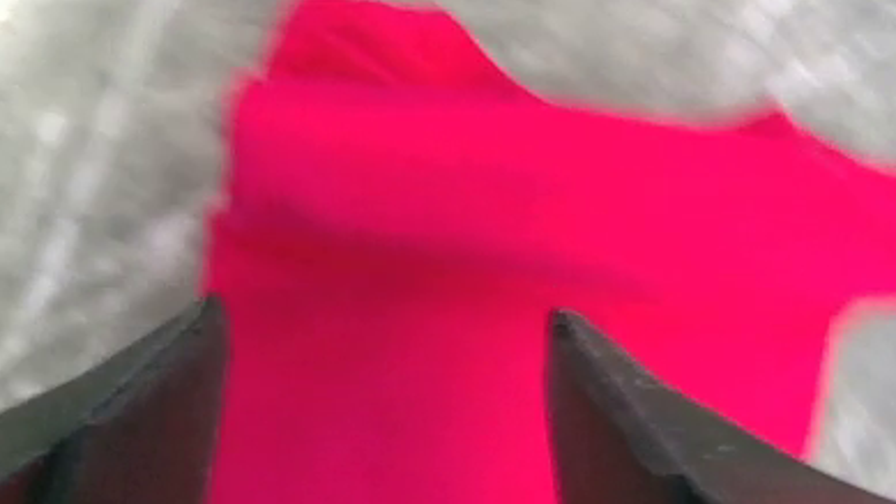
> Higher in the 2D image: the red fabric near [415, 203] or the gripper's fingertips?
The red fabric near [415, 203]
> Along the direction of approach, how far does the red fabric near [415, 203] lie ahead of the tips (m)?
0.081m
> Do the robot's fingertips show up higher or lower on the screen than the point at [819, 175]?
Lower
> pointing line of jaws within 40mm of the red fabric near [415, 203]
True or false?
False
